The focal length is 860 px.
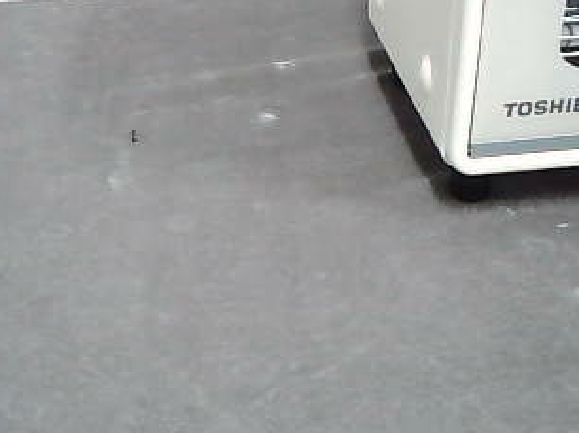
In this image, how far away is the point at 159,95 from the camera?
530 mm

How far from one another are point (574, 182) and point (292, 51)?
0.755 feet

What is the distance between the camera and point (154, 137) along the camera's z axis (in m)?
0.480

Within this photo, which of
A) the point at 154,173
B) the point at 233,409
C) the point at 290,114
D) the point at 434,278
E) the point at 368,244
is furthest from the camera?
the point at 290,114

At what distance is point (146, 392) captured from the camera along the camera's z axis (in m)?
0.302

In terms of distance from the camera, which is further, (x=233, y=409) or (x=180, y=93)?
(x=180, y=93)

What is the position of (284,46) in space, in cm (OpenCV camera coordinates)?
(-0.3, -11.4, 59.1)

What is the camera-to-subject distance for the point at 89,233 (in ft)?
1.297

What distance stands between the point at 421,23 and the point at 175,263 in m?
0.158

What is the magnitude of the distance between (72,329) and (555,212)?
0.718 feet

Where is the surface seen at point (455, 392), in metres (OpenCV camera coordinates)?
(0.058, 0.061, 0.296)

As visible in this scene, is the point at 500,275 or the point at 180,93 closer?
the point at 500,275

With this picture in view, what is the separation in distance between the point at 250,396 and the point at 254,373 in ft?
0.039

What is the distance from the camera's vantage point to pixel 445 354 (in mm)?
313

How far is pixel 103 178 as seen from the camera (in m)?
0.441

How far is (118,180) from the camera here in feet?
1.437

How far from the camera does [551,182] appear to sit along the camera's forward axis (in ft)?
1.370

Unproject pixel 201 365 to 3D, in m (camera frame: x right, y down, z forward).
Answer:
(-0.033, 0.055, 0.313)

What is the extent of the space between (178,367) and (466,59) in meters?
0.166

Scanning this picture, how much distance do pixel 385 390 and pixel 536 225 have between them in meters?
0.129

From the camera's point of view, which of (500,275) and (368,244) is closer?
(500,275)

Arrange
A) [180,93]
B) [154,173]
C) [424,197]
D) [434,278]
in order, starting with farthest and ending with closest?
[180,93] > [154,173] > [424,197] > [434,278]

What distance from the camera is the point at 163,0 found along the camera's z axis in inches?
27.00
